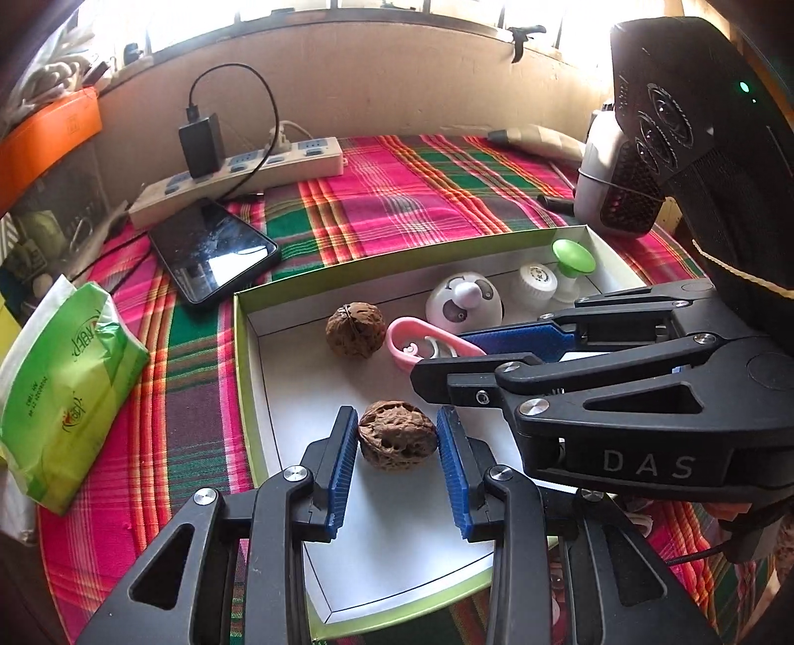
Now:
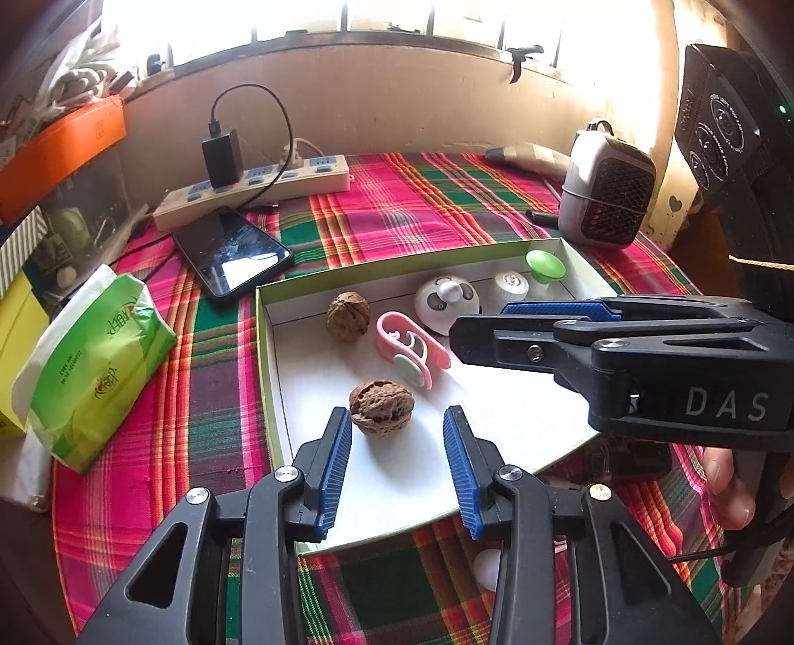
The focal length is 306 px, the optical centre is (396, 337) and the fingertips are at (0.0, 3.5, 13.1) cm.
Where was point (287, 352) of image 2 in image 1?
[276, 370]
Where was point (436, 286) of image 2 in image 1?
[450, 291]
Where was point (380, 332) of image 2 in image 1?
[391, 344]
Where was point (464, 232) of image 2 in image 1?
[476, 219]
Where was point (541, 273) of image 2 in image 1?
[570, 266]
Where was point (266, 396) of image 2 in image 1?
[250, 428]
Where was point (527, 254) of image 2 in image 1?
[554, 244]
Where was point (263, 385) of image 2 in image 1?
[245, 415]
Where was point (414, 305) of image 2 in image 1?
[426, 312]
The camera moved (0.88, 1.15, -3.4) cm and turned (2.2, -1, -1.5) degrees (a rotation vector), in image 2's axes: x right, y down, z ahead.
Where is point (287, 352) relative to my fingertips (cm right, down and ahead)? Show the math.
Same point in image 1: (276, 370)
Lens distortion: small
Corrected for the turn = (276, 370) rotated by (-2.2, 1, 1.5) degrees = (281, 379)
Shift in y = 379 − 352 = 27 px
Pixels from centre = 379 − 337 = 42 px
Depth = (focal length × move down − pixels from centre × move ahead) / shift = (306 × 1.15 − 42 × (-3.4)) / 27 = (351.9 − (-142.8)) / 27 = 494.7 / 27 = 18.3 cm
Right of the camera ≈ -6.9 cm
Down from the camera ≈ 0.9 cm
Offset = (right, down, depth) − fingertips = (-6.9, 0.9, 18.3) − (0.0, 3.5, 13.1) = (-6.9, -2.6, 5.2) cm
If I closed now, would that point be between the fingertips? no
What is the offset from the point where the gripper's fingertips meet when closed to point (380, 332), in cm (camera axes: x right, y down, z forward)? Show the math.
Same point in image 1: (391, 344)
Lens distortion: small
Corrected for the turn = (391, 344) rotated by (-2.2, 1, 1.5) degrees = (396, 356)
Shift in y = 356 − 332 = 24 px
Pixels from centre = 356 − 337 = 19 px
Depth = (focal length × move down − pixels from centre × move ahead) / shift = (306 × 1.15 − 19 × (-3.4)) / 24 = (351.9 − (-64.6)) / 24 = 416.5 / 24 = 17.4 cm
Right of the camera = (x − centre x) × depth / focal length = (380 − 396) × 17.4 / 306 = -0.9 cm
Down from the camera = (y − centre y) × depth / focal length = (332 − 337) × 17.4 / 306 = -0.3 cm
Offset = (right, down, depth) − fingertips = (-0.9, -0.3, 17.4) − (0.0, 3.5, 13.1) = (-0.9, -3.8, 4.3) cm
If I closed now, would that point be between the fingertips? no
